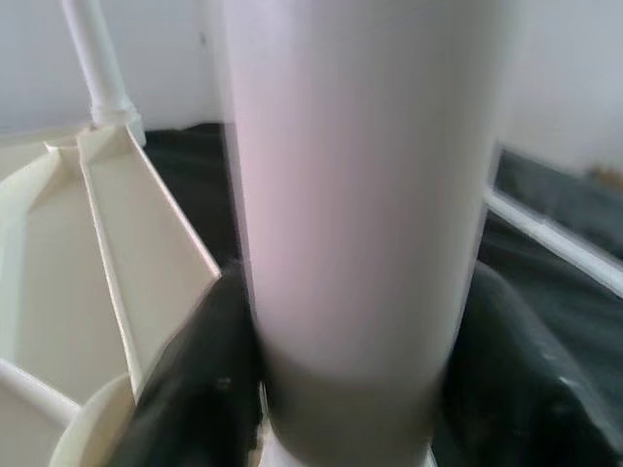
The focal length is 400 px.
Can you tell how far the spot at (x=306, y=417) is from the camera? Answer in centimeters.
6.6cm, roughly.
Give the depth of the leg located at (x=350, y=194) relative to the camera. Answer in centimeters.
I'd estimate 5.2cm.
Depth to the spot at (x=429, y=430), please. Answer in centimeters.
The depth is 7.0cm.
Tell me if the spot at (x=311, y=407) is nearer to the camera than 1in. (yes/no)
no
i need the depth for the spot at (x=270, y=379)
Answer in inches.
Its depth is about 2.7in.
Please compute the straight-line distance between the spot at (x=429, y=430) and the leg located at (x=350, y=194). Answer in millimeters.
I'd say 48mm.
